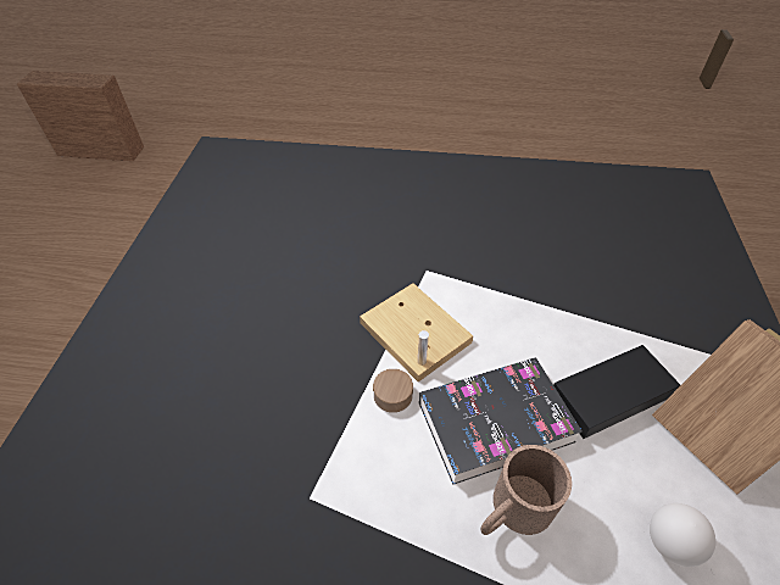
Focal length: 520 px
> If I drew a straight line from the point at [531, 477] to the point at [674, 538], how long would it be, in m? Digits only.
0.17
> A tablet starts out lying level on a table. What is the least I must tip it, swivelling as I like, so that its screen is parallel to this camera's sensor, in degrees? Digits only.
41
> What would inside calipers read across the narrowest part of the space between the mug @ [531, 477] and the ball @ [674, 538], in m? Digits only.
0.10
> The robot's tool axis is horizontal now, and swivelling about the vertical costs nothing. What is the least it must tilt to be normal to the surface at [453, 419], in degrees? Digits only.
90
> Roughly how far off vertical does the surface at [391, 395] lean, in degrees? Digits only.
89
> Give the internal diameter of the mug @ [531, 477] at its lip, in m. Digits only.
0.07
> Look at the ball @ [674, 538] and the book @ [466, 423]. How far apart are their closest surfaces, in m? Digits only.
0.12
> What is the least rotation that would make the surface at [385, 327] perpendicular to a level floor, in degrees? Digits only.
90
